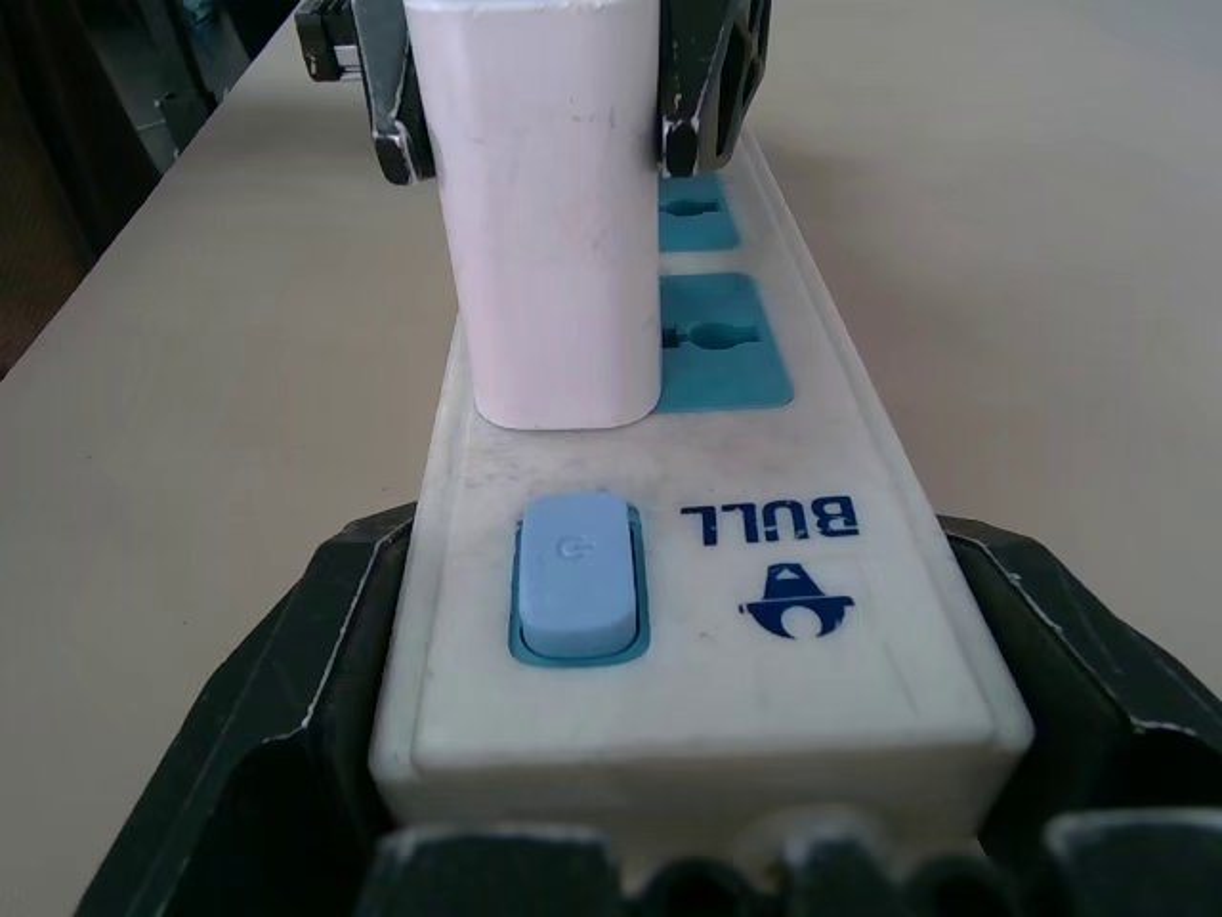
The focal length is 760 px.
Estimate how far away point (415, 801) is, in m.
0.06
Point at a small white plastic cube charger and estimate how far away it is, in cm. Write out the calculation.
Position in the image: (541, 213)
Endpoints: (443, 214), (657, 214)
Size in the image = 657 - 443 = 214 px
Real size ≈ 2.3 cm
Depth = focal length · real size / size in the image = 760 · 2.3 / 214 = 8.2 cm
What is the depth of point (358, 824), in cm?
6.3
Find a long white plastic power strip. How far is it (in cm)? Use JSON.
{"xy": [762, 478], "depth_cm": 8.5}
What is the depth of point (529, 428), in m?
0.09
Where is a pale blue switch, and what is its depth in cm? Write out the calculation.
Position in the image: (568, 575)
Endpoints: (512, 577), (640, 577)
Size in the image = 640 - 512 = 128 px
Real size ≈ 1.2 cm
Depth = focal length · real size / size in the image = 760 · 1.2 / 128 = 7.1 cm
